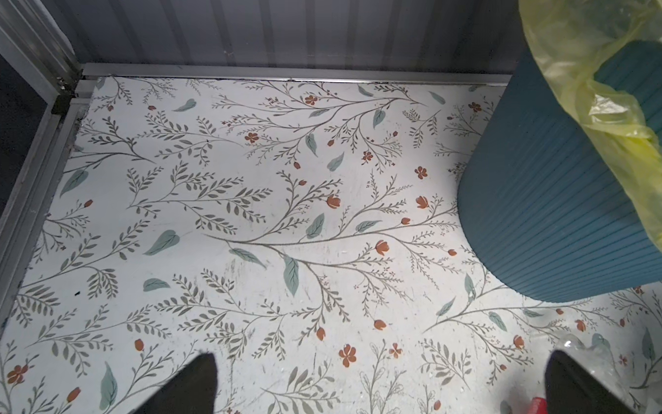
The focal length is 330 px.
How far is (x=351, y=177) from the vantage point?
0.40 metres

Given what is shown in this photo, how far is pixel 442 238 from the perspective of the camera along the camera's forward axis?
0.37 meters

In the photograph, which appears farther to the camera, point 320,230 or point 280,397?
point 320,230

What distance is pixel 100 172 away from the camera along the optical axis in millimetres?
392

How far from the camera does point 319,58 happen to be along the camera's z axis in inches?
19.28

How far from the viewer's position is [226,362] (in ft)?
1.04

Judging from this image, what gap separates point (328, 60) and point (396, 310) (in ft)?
1.15

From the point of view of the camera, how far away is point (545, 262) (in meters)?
0.27

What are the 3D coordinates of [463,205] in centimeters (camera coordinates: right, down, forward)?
(15.2, -0.2, 36.1)

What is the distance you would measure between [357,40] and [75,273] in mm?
406

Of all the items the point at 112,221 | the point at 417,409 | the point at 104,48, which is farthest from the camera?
the point at 104,48

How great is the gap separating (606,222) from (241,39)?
0.46 m

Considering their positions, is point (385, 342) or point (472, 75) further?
point (472, 75)

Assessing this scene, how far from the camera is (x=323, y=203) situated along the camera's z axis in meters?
0.38

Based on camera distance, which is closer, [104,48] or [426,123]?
[426,123]

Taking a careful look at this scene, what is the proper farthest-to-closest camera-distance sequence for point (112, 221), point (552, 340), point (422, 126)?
point (422, 126)
point (112, 221)
point (552, 340)

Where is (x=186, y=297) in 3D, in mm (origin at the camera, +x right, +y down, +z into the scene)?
(-131, 77, 340)

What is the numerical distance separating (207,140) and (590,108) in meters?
0.38

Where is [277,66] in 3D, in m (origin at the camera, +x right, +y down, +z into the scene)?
(-0.077, -0.198, 0.500)

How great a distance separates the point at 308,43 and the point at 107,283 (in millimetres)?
353

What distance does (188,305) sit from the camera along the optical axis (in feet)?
1.11

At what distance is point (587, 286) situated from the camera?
26.8 cm

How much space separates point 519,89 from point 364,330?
243 mm
